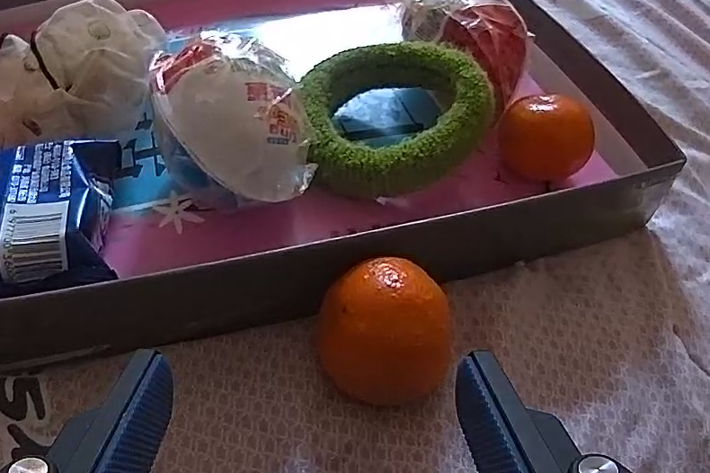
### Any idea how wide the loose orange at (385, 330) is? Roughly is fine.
0.04m

